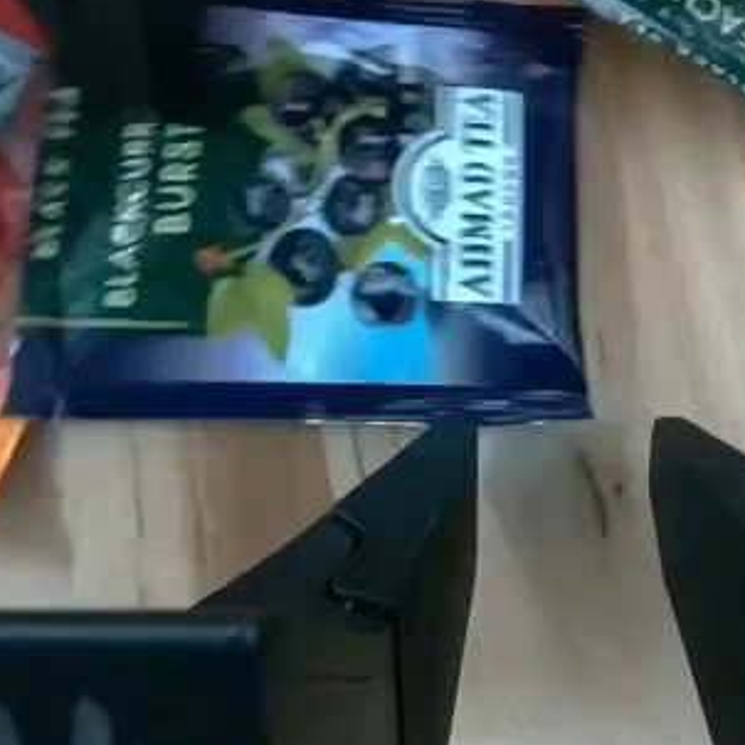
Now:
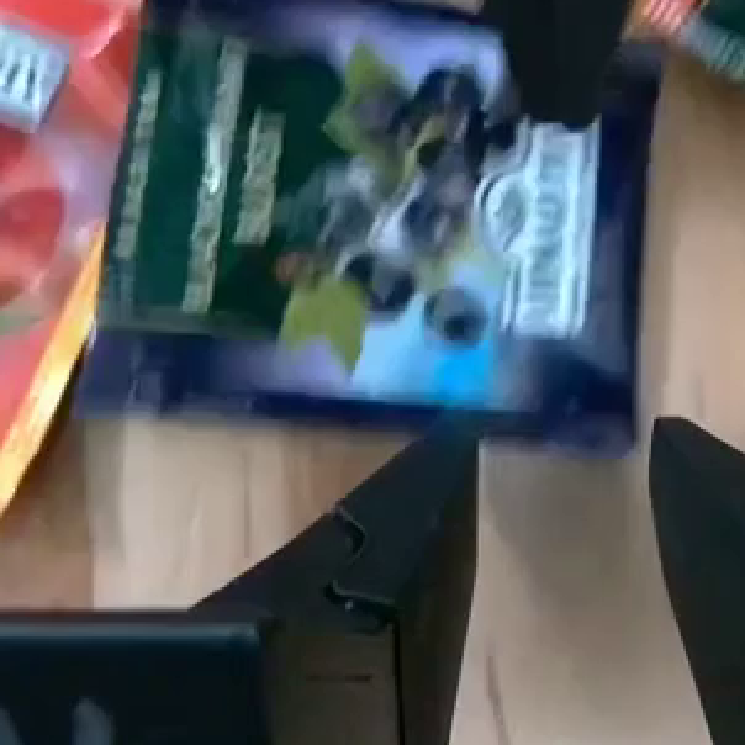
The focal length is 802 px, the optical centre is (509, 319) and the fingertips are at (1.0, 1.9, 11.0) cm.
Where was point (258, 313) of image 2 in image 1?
[182, 304]
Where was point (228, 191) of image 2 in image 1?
[149, 186]
